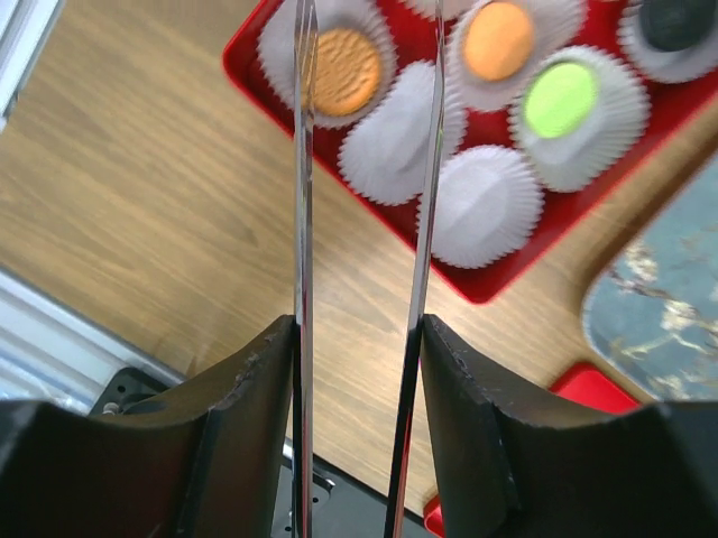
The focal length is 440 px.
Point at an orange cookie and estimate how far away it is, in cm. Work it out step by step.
Pixel: (499, 34)
Endpoints: (471, 23), (526, 60)
Size in pixels = √((526 − 471)² + (60 − 23)²) = 66 px
True size ≈ 3.9 cm
Depth = focal length × true size ÷ size in pixels = 440 × 3.9 ÷ 66 = 26.0 cm
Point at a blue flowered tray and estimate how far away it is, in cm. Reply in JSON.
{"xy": [652, 305], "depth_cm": 32.2}
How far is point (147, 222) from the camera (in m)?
0.303
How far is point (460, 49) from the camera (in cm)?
25.7
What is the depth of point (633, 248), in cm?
30.8
